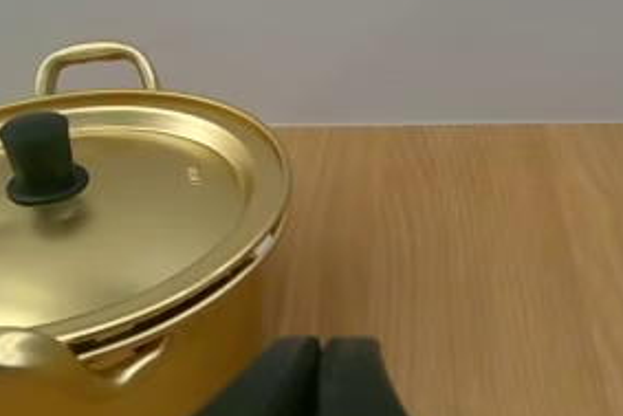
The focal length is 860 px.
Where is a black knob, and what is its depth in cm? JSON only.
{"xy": [47, 174], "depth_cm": 28.3}
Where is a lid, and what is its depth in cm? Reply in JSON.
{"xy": [67, 214], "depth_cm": 28.1}
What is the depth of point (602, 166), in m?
0.45
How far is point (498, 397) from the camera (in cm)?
31.0
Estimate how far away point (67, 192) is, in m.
0.29
